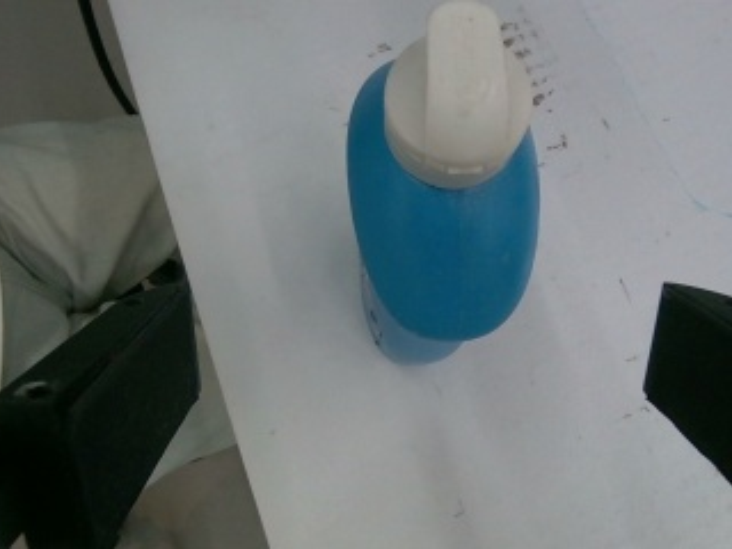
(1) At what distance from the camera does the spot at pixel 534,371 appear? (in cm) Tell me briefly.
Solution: 27.9 cm or so.
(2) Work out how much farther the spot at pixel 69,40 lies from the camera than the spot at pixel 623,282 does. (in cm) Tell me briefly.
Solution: 79.8 cm behind.
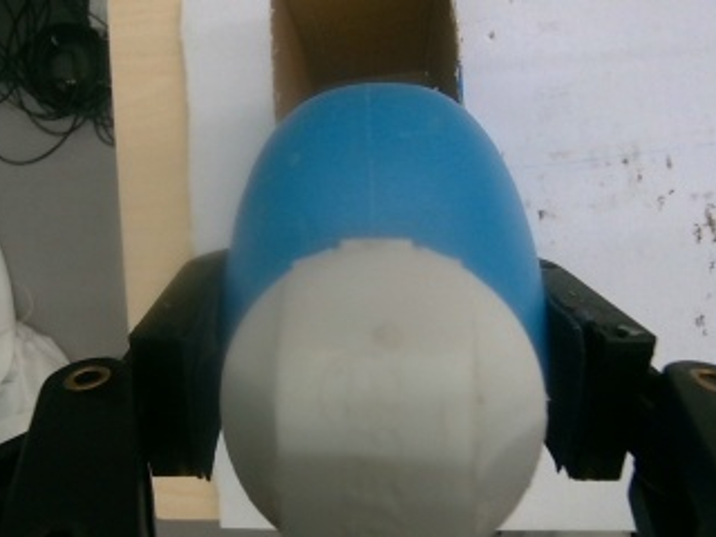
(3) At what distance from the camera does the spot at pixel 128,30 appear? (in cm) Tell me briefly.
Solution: 46.7 cm or so.
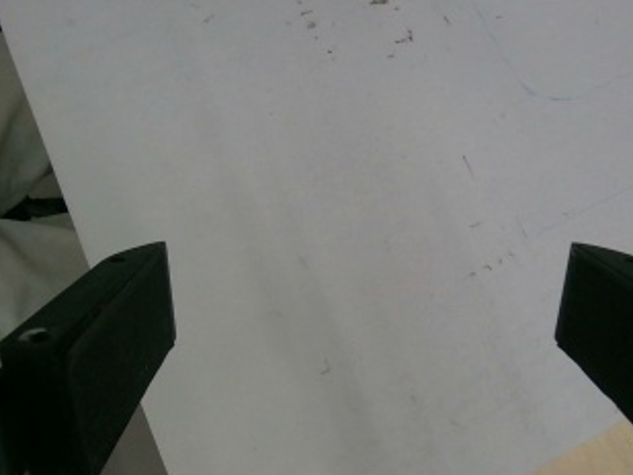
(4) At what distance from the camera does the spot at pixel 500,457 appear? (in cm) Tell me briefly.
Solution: 25.4 cm or so.
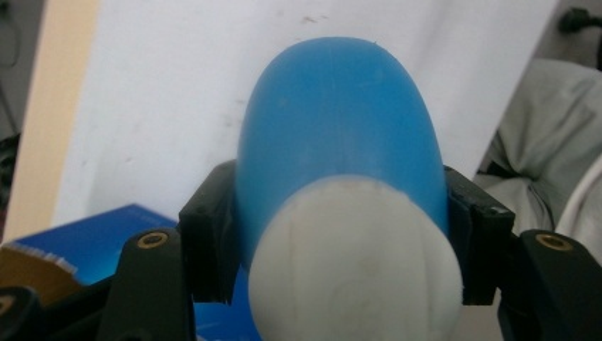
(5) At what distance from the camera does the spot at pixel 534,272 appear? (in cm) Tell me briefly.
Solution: 6.1 cm or so.
